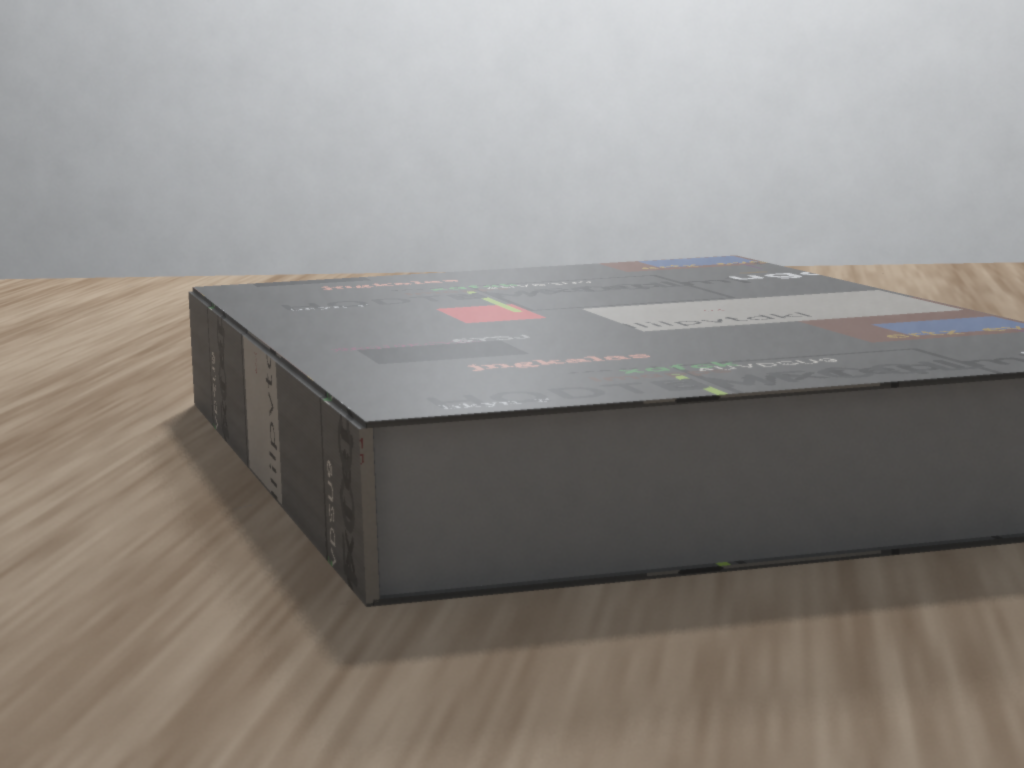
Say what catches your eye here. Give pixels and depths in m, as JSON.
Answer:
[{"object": "book", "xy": [612, 421], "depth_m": 0.320}]

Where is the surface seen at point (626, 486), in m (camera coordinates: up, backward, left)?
(-0.015, -0.322, -0.017)

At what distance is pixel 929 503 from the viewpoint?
0.34m

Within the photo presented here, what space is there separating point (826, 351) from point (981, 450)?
0.119 feet

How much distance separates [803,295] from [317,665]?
0.19 m

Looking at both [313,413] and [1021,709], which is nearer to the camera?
[1021,709]

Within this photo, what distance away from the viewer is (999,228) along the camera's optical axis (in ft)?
9.16

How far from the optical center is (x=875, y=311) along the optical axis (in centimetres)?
41.3

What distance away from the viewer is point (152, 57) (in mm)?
2989

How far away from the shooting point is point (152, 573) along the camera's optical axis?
1.104 feet

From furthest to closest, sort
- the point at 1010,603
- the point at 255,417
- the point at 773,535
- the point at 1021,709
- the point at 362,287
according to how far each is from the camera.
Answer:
1. the point at 362,287
2. the point at 255,417
3. the point at 773,535
4. the point at 1010,603
5. the point at 1021,709

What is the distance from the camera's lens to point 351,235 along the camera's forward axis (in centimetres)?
297.1

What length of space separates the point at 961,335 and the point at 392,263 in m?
2.60

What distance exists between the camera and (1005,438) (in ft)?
1.11

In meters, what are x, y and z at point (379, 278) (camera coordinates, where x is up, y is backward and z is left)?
(0.024, -0.500, 0.031)

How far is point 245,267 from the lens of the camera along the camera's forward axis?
3.01m

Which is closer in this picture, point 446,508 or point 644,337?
point 446,508

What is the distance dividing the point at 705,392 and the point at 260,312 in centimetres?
14.3
